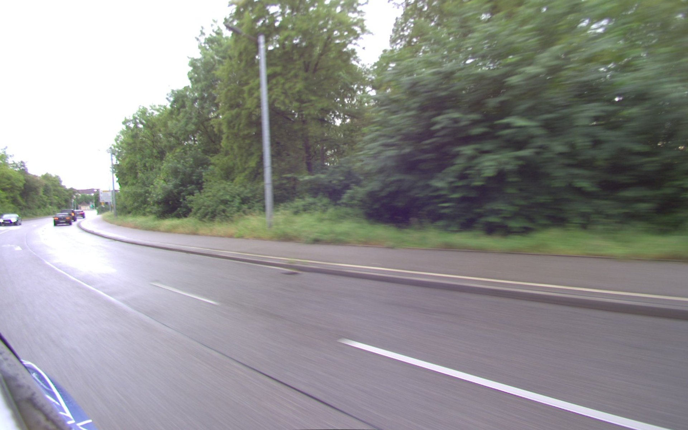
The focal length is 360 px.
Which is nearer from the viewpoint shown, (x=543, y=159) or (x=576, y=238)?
(x=576, y=238)

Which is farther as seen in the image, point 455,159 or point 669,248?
point 455,159

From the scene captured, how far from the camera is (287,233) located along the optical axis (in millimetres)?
14436

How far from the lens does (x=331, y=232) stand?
12.8 metres

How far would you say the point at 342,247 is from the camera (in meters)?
12.3

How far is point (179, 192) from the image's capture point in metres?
27.9

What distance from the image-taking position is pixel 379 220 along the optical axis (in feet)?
50.5

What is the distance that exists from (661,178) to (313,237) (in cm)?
1028

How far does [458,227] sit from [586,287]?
5.13m

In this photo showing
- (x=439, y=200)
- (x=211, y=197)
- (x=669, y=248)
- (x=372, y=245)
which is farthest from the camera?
(x=211, y=197)

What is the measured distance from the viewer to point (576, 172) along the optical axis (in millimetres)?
8913

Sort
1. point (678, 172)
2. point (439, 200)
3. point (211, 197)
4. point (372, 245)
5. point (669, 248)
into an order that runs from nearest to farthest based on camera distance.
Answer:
point (669, 248) < point (678, 172) < point (372, 245) < point (439, 200) < point (211, 197)

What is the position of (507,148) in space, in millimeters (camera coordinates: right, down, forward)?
(5434, -2051, 11480)

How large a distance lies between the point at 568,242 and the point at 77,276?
12953 mm

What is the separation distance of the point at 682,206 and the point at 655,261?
3.32 metres

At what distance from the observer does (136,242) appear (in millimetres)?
21196

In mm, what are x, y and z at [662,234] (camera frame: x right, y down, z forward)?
(7824, 484, 8636)

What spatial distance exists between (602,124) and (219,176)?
2253 cm

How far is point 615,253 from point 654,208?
2716mm

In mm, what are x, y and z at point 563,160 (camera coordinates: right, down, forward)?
(5901, -1352, 9388)

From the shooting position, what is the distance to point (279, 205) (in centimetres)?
2176

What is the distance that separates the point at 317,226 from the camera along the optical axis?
14104 millimetres

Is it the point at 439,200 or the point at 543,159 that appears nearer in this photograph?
the point at 543,159
